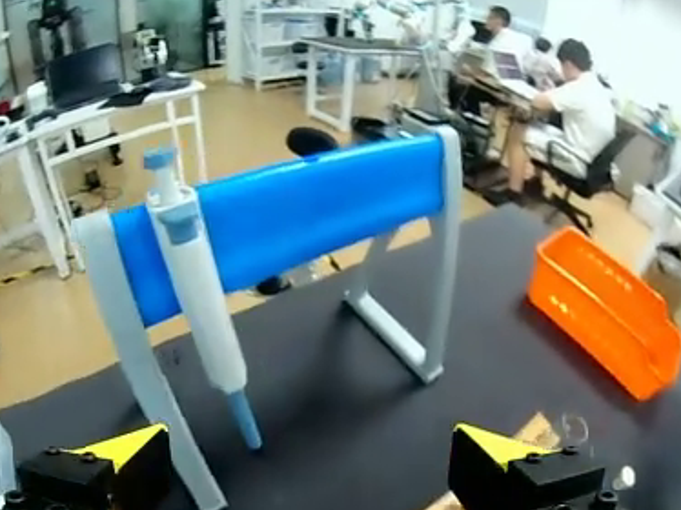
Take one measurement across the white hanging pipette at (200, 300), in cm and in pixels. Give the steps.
Physical span ≈ 2.4 cm
Edge pixels: (181, 306), (225, 293)
Span in the image = sqrt((225 - 181)^2 + (306 - 293)^2) = 46 px
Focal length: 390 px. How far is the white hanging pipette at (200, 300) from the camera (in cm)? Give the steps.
Distance from the camera = focal length * physical span / span in the image = 390 * 2.4 / 46 = 20.3 cm
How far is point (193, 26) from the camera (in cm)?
442.7
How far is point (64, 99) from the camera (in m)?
1.426
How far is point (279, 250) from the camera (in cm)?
24.7
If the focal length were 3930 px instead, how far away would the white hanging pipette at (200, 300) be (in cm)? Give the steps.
Distance from the camera = focal length * physical span / span in the image = 3930 * 2.4 / 46 = 205.0 cm
